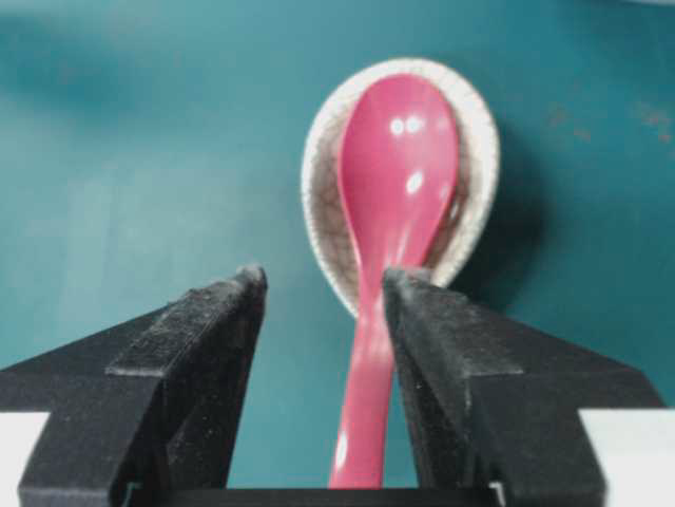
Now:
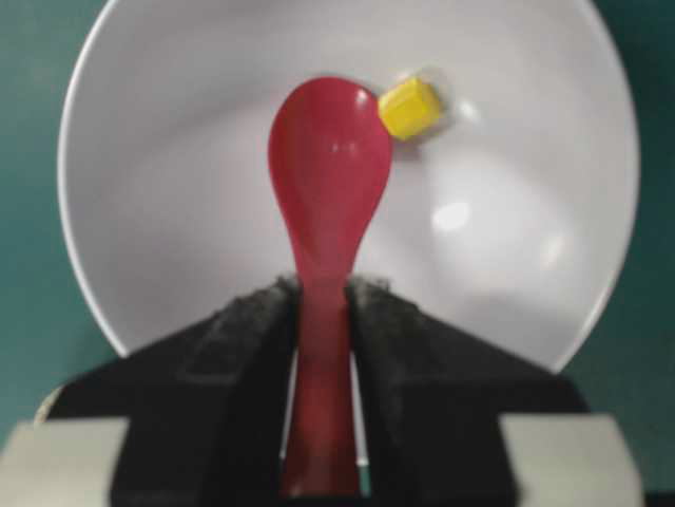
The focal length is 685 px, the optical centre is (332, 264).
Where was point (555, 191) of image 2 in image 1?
out of view
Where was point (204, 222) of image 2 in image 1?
out of view
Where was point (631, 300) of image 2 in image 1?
out of view
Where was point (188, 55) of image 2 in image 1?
out of view
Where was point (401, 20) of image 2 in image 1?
out of view
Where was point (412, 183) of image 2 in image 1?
out of view
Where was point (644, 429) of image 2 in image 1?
out of view
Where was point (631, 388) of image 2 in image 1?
out of view
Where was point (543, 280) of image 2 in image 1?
out of view
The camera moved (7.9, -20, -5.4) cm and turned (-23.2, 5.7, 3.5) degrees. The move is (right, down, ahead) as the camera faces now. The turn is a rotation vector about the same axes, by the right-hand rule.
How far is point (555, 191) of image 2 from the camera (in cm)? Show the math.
Match in image 1: out of view, so can't triangulate
Depth by eye: about 20.0 cm
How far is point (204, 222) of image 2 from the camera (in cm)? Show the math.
Match in image 1: out of view, so can't triangulate
Depth by eye: about 23.2 cm
